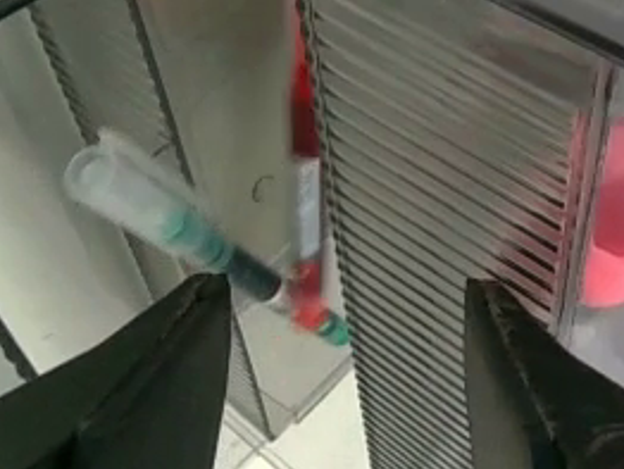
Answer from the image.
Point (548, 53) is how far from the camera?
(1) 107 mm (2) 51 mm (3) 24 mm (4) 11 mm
1
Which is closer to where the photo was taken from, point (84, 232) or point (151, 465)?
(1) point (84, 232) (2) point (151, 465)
2
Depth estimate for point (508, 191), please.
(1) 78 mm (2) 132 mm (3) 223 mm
2
